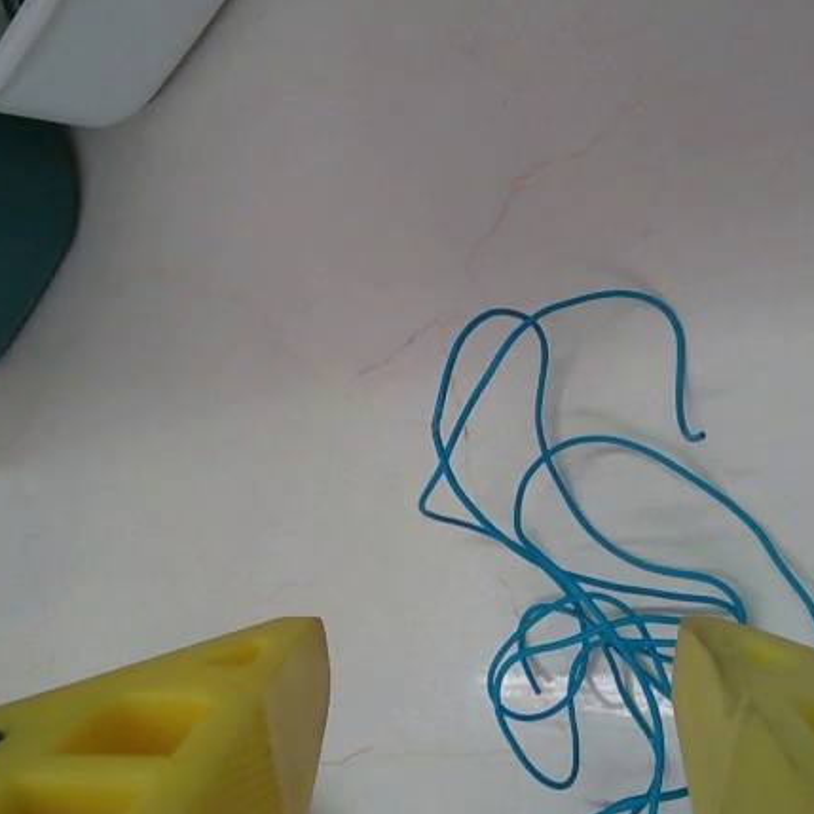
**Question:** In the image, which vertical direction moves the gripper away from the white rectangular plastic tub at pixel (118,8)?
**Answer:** down

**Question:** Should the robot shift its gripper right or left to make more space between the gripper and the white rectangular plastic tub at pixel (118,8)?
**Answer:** right

